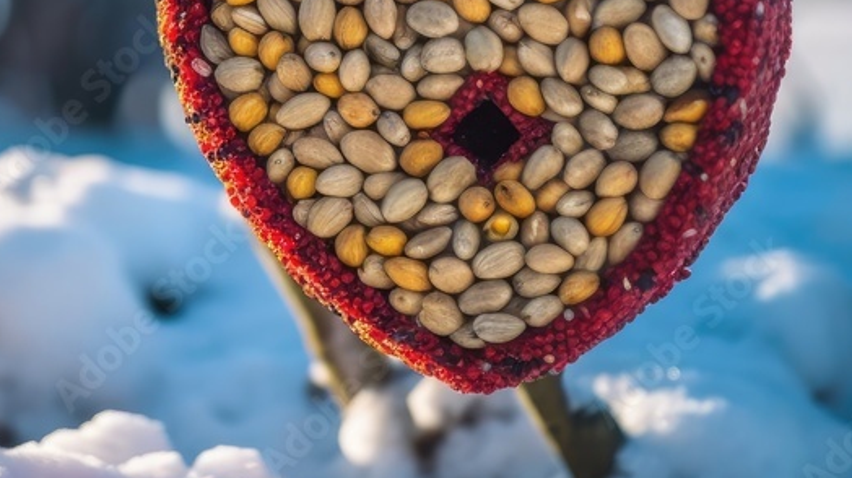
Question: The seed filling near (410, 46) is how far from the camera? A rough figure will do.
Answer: 22 inches.

